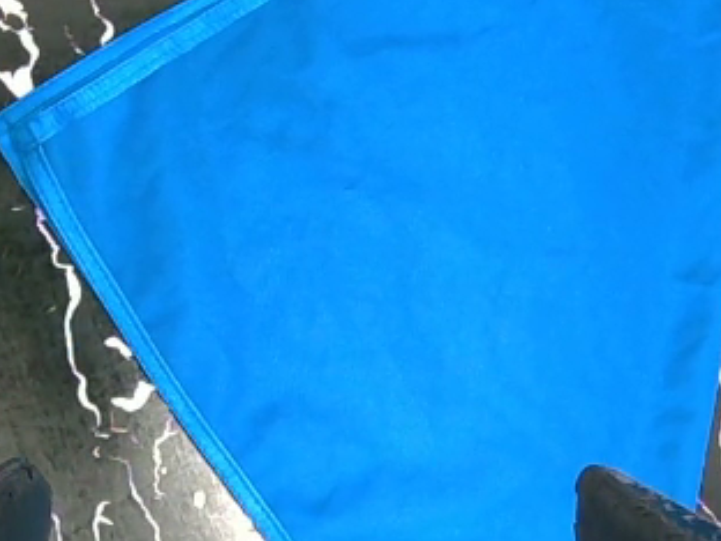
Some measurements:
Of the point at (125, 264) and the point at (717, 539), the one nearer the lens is the point at (717, 539).
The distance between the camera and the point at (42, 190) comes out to 33.1 cm.
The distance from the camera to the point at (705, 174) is 43.9 cm.
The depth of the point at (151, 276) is 34.6 cm.
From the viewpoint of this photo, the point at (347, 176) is 37.7 cm away.
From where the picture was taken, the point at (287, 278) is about 36.6 cm away.
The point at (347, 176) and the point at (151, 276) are 9.1 cm apart.
